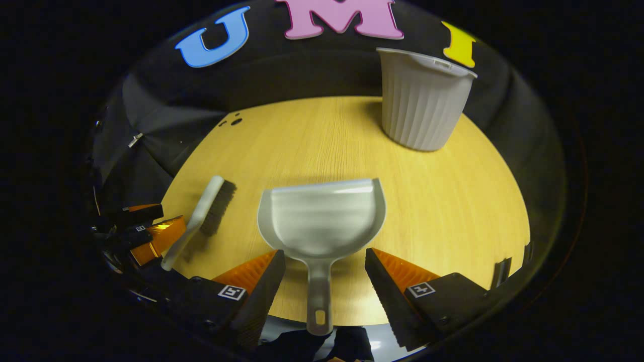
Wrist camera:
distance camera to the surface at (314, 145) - 36 centimeters
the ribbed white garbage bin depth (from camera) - 22 centimeters
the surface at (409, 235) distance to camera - 21 centimeters
